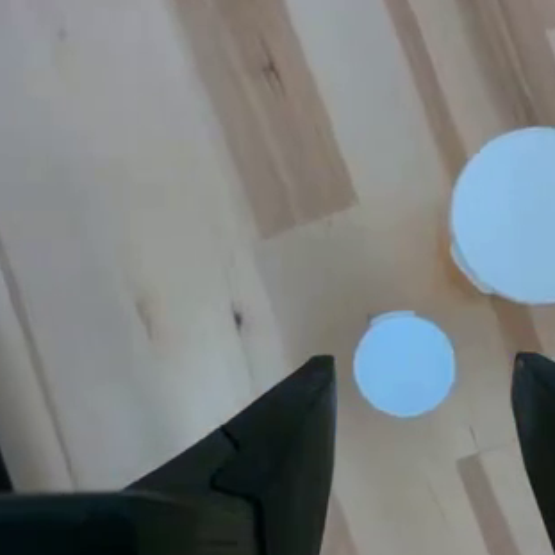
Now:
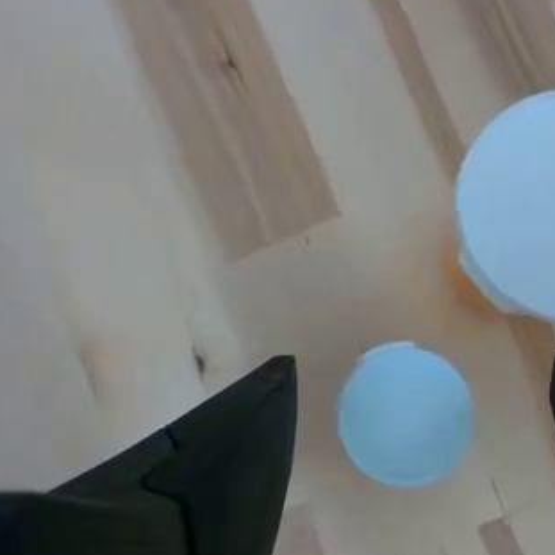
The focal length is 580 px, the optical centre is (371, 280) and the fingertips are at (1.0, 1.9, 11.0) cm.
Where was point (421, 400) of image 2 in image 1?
[417, 358]
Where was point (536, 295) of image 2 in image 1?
[508, 283]
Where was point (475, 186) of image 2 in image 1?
[466, 199]
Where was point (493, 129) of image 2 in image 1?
[482, 156]
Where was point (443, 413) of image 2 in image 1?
[433, 368]
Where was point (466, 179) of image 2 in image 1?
[462, 186]
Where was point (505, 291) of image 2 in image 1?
[484, 280]
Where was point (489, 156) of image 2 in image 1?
[478, 182]
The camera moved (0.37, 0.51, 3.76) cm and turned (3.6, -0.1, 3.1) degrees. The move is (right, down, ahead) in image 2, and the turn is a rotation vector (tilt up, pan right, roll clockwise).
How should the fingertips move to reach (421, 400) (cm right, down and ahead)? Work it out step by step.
In image 1: (417, 358)
Lens distortion: small
Without the rotation = (417, 358) rotated by (-3.6, 0.1, -3.1) degrees = (424, 393)
Disparity in y = 393 - 400 = -7 px, too small to triangulate
Depth ≈ 11.0 cm
Right of the camera = (x - centre x) · depth / focal length = (421 - 371) · 11.0 / 580 = 0.9 cm
Down from the camera = (y - centre y) · depth / focal length = (400 - 280) · 11.0 / 580 = 2.3 cm
From the fingertips = (right, down, depth) - fingertips = (0.9, 2.3, 11.0) - (1.0, 1.9, 11.0) = (-0.1, 0.4, 0.0) cm
Would closing now pinch that exact spot? yes
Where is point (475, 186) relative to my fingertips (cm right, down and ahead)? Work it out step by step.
In image 1: (466, 199)
Lens distortion: small
Without the rotation = (466, 199) rotated by (-3.6, 0.1, -3.1) degrees = (463, 231)
Disparity in y = 231 - 186 = 45 px
Pixels from centre = 231 - 280 = -49 px
Depth = (focal length · move down - pixels from centre · move ahead) / disparity = (580 · 0.51 - (-49) · 3.76) / 45 = (295.8 - (-184.24)) / 45 = 480.04 / 45 = 10.7 cm
Right of the camera = (x - centre x) · depth / focal length = (475 - 371) · 10.7 / 580 = 1.9 cm
Down from the camera = (y - centre y) · depth / focal length = (186 - 280) · 10.7 / 580 = -1.7 cm
From the fingertips = (right, down, depth) - fingertips = (1.9, -1.7, 10.7) - (1.0, 1.9, 11.0) = (0.9, -3.6, -0.3) cm
Would closing now pinch that exact spot? no
